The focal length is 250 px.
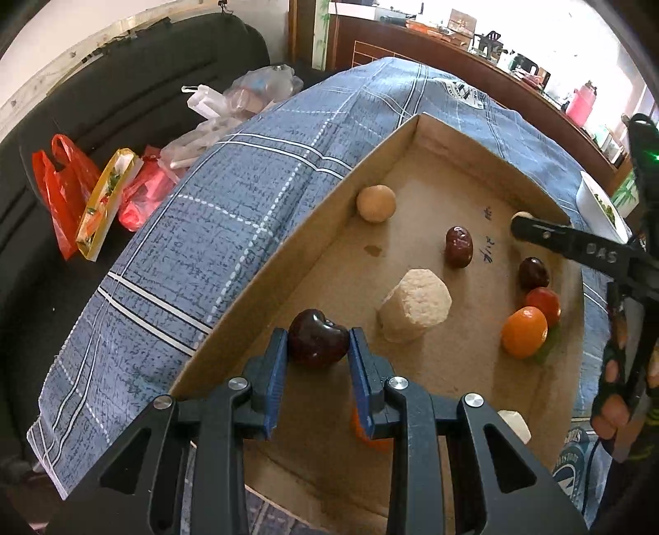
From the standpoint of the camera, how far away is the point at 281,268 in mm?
123

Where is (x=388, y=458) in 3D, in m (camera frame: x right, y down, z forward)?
(0.037, 0.099, 0.103)

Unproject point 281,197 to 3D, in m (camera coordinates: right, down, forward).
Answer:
(-0.024, -0.049, 0.167)

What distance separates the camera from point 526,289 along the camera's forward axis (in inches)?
6.07

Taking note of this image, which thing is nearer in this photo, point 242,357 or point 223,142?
point 242,357

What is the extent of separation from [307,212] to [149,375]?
13.8 centimetres

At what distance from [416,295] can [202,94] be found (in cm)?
82.4

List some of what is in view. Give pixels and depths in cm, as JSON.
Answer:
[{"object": "dark cherry", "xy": [318, 338], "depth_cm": 11.2}]

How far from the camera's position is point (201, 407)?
69 mm

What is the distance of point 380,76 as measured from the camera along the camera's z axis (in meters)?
0.292

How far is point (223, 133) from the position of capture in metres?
0.551

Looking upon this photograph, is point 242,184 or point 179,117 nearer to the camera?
point 242,184

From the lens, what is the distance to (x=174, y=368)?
0.343 ft

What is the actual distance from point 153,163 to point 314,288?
0.609 m

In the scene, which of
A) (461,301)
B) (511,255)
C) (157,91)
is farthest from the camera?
(157,91)

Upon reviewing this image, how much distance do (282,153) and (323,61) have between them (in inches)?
47.82

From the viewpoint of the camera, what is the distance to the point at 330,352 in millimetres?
111

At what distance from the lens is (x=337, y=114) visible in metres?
0.215
